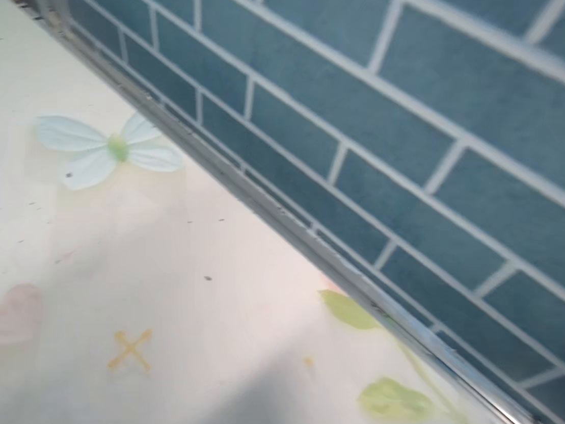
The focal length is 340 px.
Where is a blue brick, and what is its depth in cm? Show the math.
Position in the image: (339, 97)
Edges: (302, 103), (329, 61)
Span in the image = sqrt((329 - 302)**2 + (103 - 61)**2) = 50 px
True span ~ 3.2 cm
Distance = focal length * true span / span in the image = 340 * 3.2 / 50 = 21.8 cm
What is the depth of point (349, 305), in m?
0.222
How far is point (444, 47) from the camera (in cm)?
17.2
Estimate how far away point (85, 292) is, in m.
0.196
